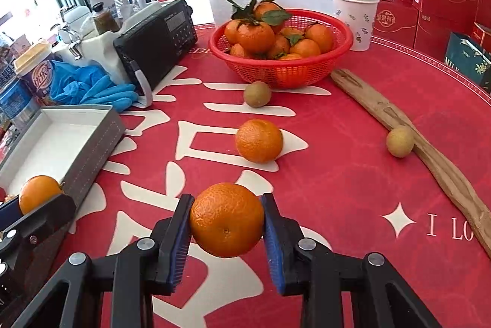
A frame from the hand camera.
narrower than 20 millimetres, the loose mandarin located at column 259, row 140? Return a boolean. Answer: False
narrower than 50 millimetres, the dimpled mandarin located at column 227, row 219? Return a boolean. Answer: True
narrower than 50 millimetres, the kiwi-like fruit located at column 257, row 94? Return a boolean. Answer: True
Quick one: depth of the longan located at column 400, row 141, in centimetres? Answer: 14.8 centimetres
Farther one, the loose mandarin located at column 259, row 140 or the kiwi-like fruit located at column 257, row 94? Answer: The kiwi-like fruit
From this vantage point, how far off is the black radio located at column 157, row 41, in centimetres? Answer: 29.3 centimetres
